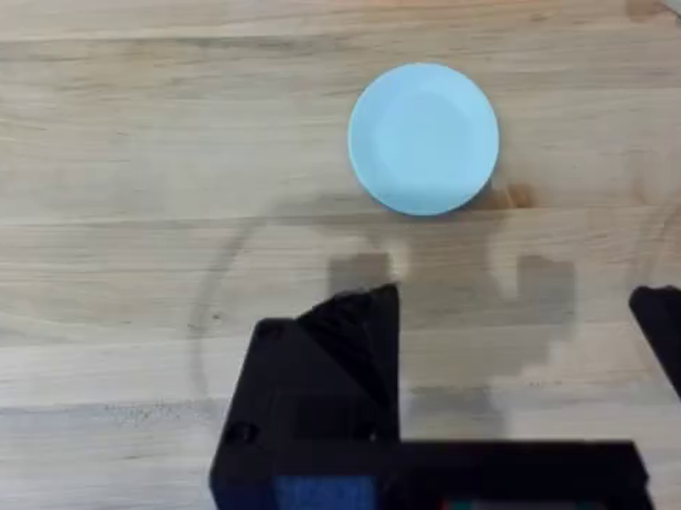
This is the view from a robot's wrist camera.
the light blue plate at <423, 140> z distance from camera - 15.6 inches
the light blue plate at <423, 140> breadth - 4.5 inches
